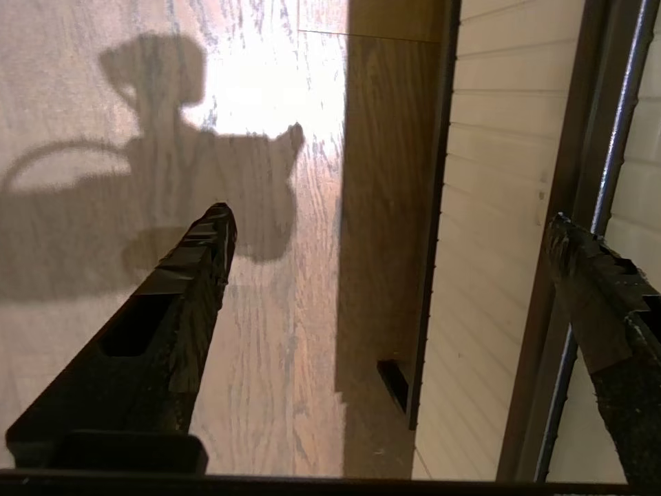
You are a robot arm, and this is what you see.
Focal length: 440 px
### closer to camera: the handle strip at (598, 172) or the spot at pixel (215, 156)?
The nearer one is the handle strip at (598, 172).

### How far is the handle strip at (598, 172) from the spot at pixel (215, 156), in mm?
I get 305 millimeters.

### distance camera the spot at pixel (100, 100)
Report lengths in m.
I'd estimate 0.36 meters.

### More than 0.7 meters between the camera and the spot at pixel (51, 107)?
No.

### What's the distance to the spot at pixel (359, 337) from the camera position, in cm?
48 centimeters.

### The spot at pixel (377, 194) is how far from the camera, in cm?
The camera is 42 centimeters from the spot at pixel (377, 194).

